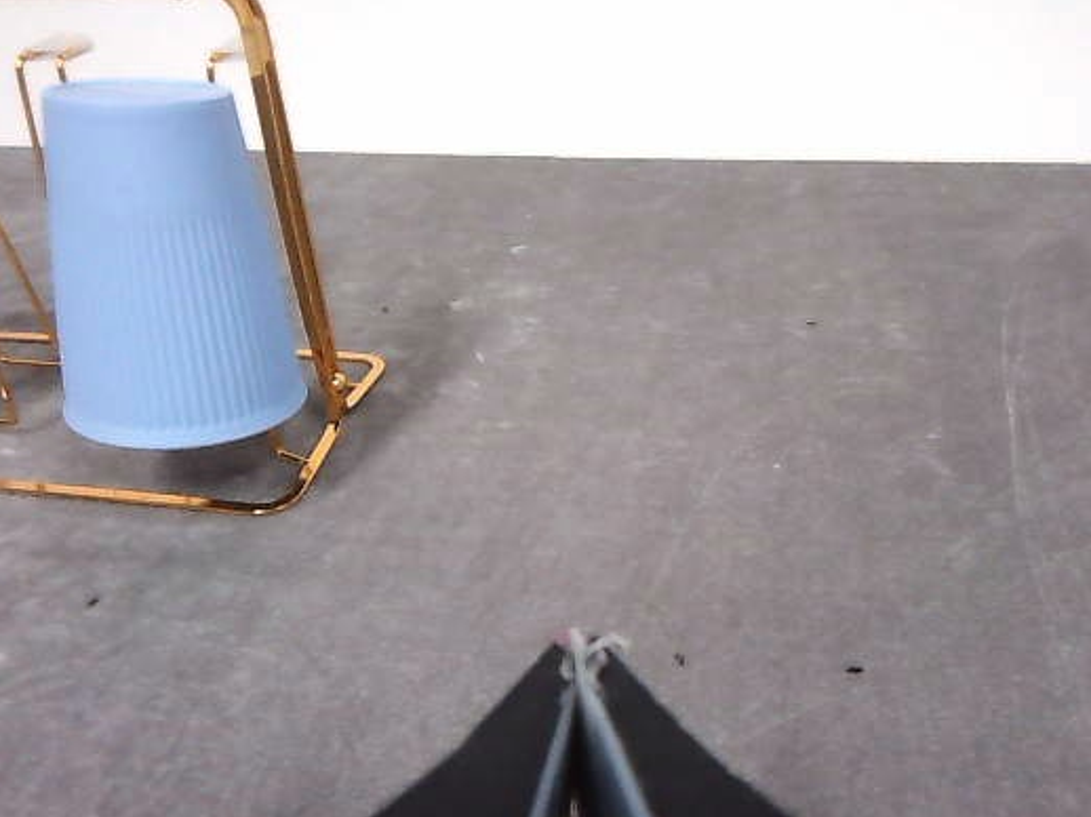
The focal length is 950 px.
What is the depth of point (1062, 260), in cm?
54.2
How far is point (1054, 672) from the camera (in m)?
0.285
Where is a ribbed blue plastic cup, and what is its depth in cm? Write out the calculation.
Position in the image: (165, 262)
Opposite edges: (158, 80), (188, 447)
Apparent size = √((188 - 158)² + (447 - 80)²) = 368 px
Actual size ≈ 11.5 cm
Distance from the camera = focal length × actual size / apparent size = 950 × 11.5 / 368 = 29.7 cm
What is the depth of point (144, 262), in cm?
29.4
